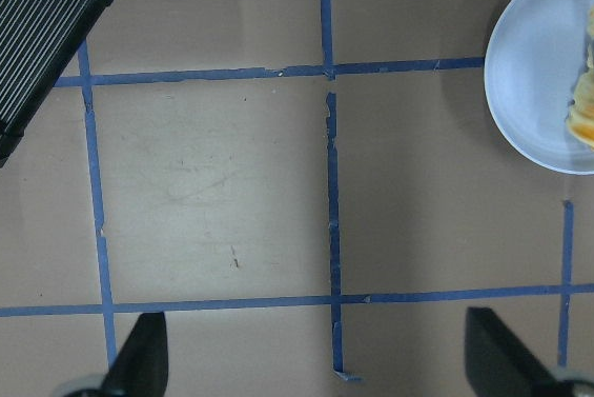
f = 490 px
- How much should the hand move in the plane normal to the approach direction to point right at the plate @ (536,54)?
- The move is 0.24 meters right and 0.11 meters up.
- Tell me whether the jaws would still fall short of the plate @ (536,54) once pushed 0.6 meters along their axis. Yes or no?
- no
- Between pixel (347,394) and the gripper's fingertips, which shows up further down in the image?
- In the image, pixel (347,394) appears further down.
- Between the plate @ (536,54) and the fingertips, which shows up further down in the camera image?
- In the camera image, the fingertips appear further down.
